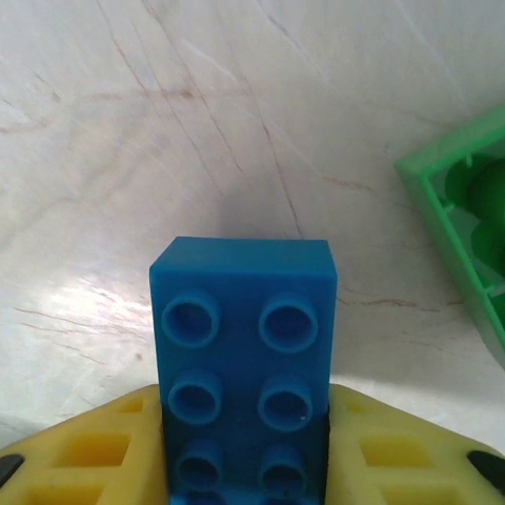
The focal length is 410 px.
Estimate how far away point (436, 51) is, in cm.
8.0
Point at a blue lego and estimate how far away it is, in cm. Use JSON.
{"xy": [245, 307], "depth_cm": 7.0}
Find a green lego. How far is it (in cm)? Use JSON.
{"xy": [492, 188], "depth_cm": 7.1}
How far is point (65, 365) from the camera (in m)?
0.117
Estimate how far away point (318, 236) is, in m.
0.095
